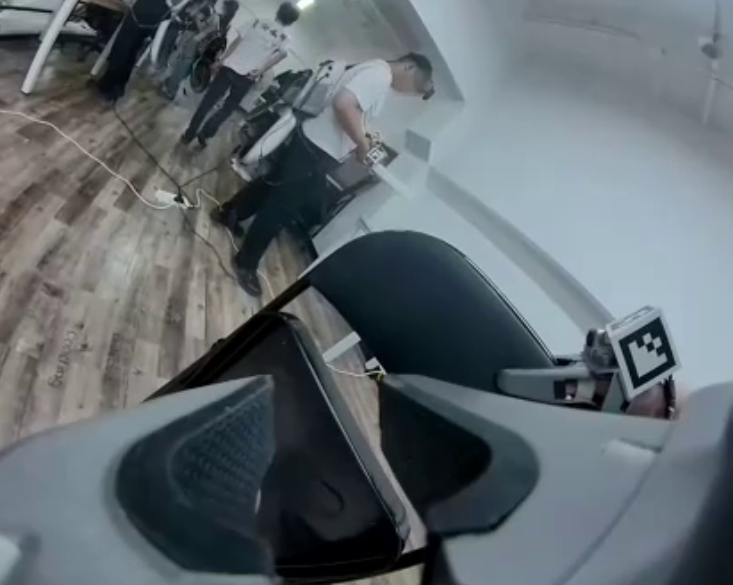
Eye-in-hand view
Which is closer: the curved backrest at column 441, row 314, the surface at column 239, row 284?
the curved backrest at column 441, row 314
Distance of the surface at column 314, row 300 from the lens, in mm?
2244mm
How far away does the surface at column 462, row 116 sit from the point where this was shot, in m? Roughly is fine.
2.21m
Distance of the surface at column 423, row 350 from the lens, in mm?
343mm
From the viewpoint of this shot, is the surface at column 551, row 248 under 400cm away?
yes
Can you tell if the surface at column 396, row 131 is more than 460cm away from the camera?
no
